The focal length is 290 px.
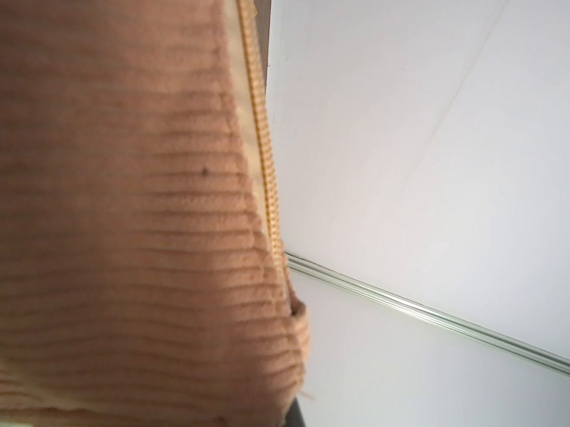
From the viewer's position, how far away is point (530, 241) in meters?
0.566

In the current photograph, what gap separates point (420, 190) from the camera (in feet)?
1.876

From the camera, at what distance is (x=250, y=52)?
0.064 metres

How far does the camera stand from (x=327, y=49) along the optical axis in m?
0.471

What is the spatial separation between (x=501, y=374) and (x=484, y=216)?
43.5 cm

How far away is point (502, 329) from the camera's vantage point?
0.756 m

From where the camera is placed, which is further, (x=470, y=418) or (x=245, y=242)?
(x=470, y=418)

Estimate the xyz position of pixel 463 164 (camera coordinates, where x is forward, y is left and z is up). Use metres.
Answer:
(0.514, -0.300, 0.076)

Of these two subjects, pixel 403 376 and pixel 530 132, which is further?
pixel 403 376

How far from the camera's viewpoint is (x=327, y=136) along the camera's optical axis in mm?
563

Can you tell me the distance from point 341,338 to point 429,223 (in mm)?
343

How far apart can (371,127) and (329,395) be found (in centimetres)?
55.0

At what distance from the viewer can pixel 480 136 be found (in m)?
0.478

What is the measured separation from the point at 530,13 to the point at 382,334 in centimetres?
64.8

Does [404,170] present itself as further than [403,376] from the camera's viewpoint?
No

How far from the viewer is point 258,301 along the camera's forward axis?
6.5 cm

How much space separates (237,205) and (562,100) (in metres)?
0.538

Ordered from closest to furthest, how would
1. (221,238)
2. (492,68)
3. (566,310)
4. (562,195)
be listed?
1. (221,238)
2. (492,68)
3. (562,195)
4. (566,310)

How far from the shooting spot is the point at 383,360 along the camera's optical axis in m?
0.720

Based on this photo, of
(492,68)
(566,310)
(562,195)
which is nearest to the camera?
(492,68)

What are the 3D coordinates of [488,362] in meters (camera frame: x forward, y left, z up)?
(0.748, -0.512, -0.353)

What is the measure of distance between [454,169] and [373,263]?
0.996 ft

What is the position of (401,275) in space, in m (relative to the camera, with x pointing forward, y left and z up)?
(0.749, -0.292, -0.150)
